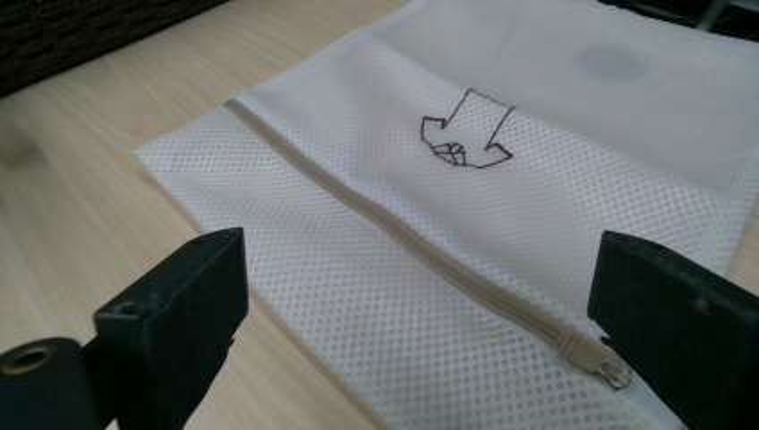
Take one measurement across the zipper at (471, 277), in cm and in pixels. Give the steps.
Actual size ≈ 24.3 cm
Endpoints: (250, 130), (630, 383)
Size in pixels = sqrt((630 - 250)^2 + (383 - 130)^2) = 457 px
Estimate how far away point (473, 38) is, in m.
0.321
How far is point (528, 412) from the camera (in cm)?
14.9
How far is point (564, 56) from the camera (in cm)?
30.2
